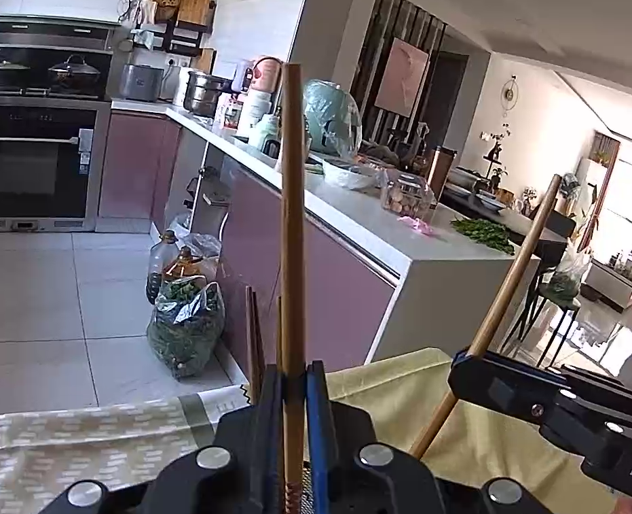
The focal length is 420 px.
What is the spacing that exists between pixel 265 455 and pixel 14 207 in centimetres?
248.7

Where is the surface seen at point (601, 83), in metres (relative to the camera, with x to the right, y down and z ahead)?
(2.956, -1.787, 3.285)

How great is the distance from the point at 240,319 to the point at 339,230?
24.44 inches

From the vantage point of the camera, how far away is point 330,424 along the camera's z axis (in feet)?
0.30

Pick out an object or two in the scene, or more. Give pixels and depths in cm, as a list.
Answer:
- tablecloth [17, 481]: 23.8 cm

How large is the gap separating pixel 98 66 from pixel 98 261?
47.23 inches

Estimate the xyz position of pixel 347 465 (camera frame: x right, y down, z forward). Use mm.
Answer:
(7, 43, 79)

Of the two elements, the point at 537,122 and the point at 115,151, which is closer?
the point at 115,151

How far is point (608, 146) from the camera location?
16.734 ft

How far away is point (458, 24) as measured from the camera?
3680 mm

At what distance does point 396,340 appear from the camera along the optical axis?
864mm

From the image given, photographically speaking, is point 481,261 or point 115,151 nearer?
point 481,261

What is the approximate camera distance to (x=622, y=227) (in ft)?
15.93

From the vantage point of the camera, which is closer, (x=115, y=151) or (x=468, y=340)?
(x=468, y=340)

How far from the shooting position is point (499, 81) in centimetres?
431.2

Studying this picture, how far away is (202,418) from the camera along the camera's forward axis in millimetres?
383

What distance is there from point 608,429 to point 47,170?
245.9cm

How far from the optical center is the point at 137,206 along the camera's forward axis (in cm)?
234.4
